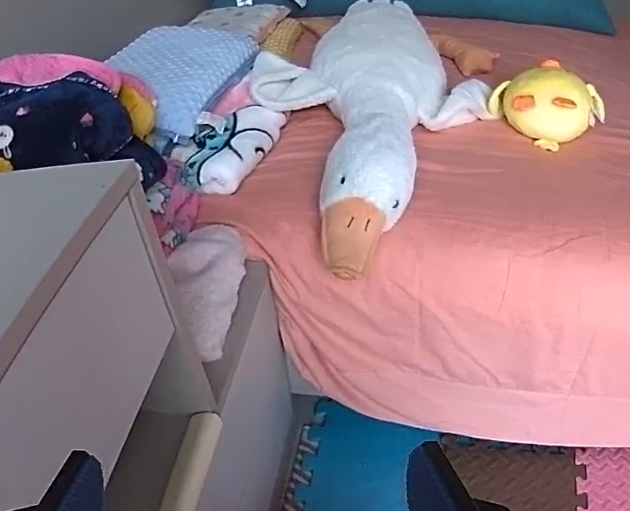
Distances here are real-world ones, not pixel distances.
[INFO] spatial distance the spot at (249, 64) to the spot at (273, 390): 67.4 cm
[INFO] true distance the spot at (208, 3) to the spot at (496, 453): 168.5 cm
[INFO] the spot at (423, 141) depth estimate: 95.5 cm
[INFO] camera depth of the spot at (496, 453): 95.9 cm
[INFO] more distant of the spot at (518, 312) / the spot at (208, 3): the spot at (208, 3)
